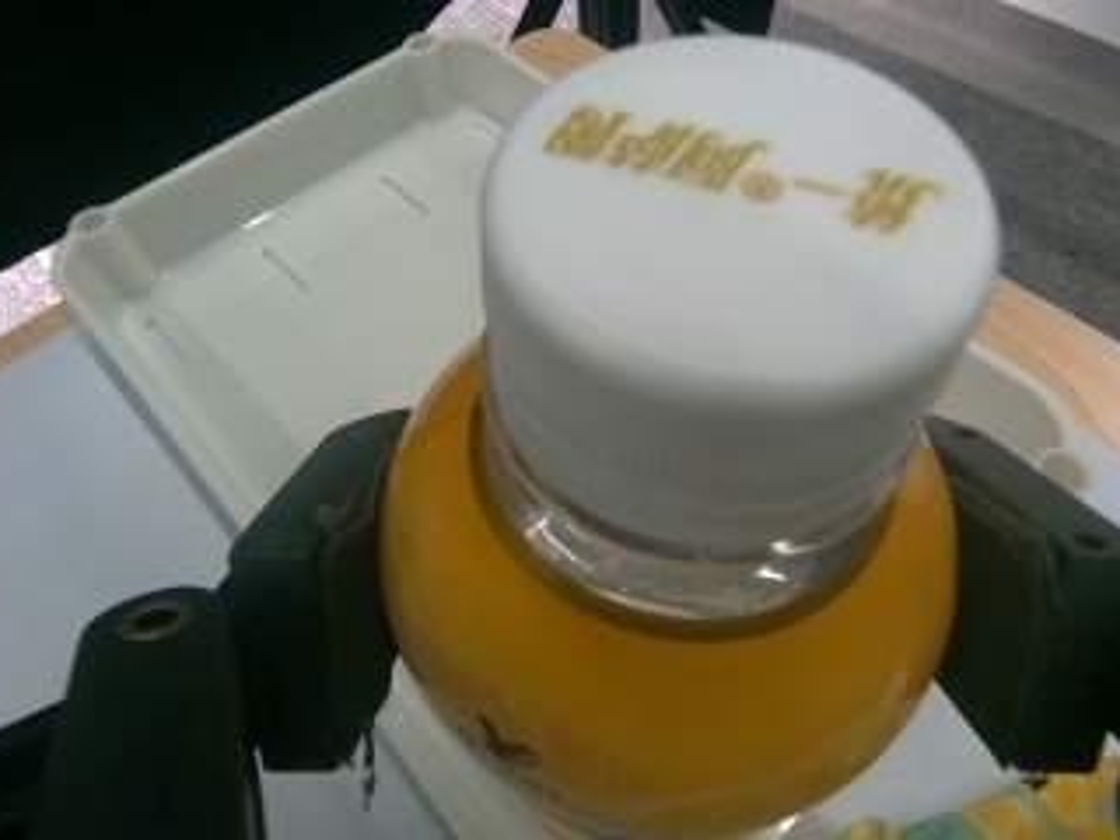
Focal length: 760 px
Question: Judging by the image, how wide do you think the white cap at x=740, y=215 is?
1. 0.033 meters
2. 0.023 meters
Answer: 1

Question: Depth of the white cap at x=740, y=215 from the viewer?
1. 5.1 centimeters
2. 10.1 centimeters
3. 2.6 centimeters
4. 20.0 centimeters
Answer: 1

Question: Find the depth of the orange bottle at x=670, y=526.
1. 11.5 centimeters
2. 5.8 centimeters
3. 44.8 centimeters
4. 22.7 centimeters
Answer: 2

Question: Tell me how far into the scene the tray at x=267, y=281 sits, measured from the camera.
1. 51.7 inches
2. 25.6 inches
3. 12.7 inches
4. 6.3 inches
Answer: 3

